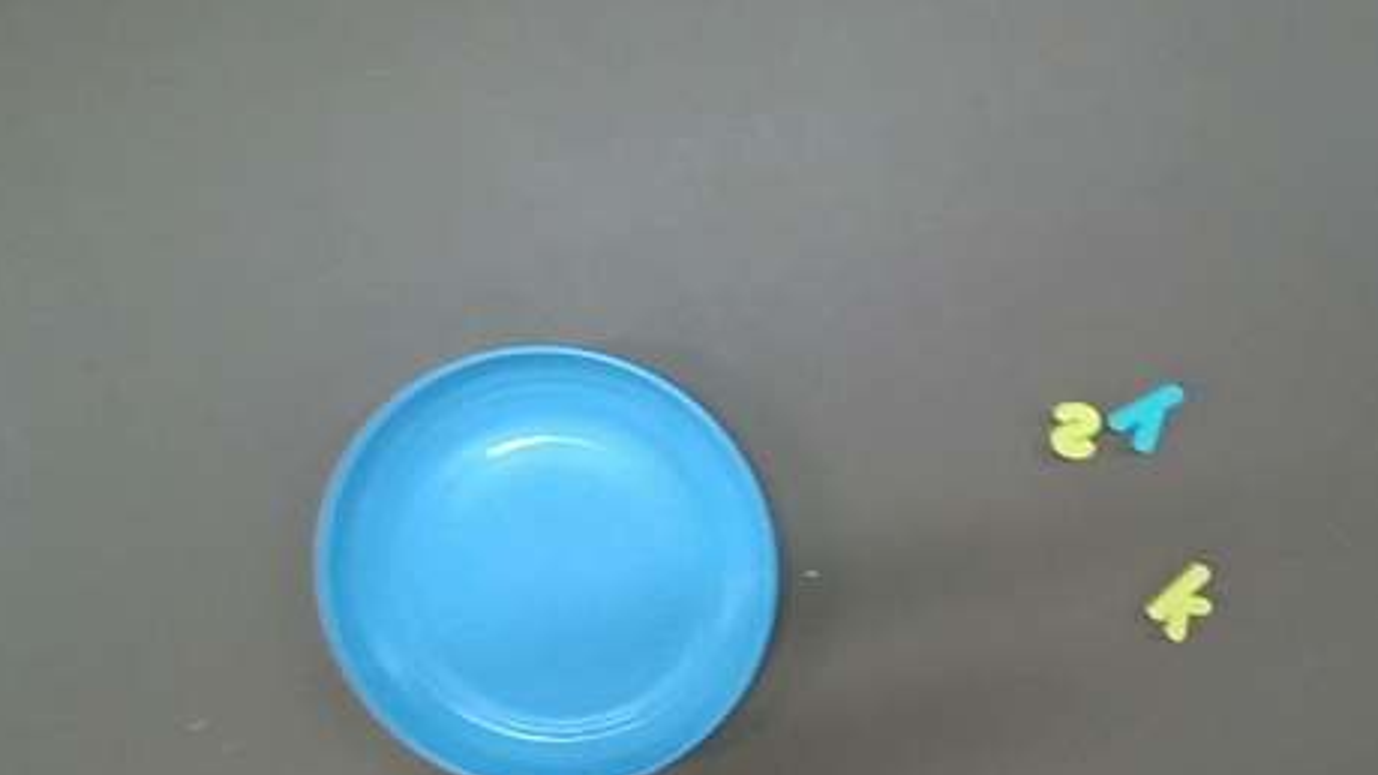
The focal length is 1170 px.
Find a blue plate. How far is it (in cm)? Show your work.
Position in the image: (547, 545)
Edge pixels: (316, 570), (776, 570)
Span in pixels = 776 - 316 = 460 px
True span ≈ 19.9 cm
Distance from the camera = focal length · true span / span in pixels = 1170 · 19.9 / 460 = 50.6 cm
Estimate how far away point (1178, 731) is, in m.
0.55
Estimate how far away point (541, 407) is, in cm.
50.7
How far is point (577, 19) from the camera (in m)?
0.49
